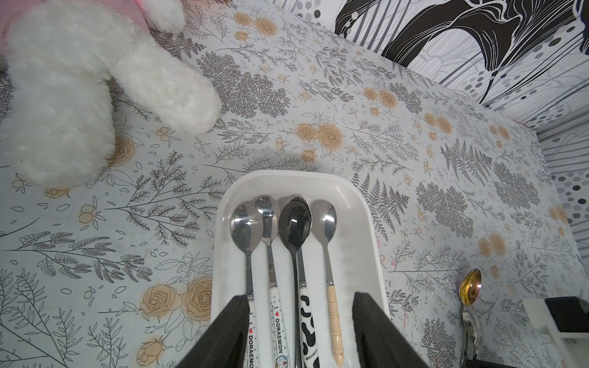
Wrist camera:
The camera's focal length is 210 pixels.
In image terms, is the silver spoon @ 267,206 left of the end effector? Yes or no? yes
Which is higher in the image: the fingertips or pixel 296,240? pixel 296,240
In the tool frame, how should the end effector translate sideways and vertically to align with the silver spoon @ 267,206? 1.4 in to the left, 1.5 in down
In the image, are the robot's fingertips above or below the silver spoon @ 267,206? below
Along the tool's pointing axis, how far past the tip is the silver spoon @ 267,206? 5.4 in
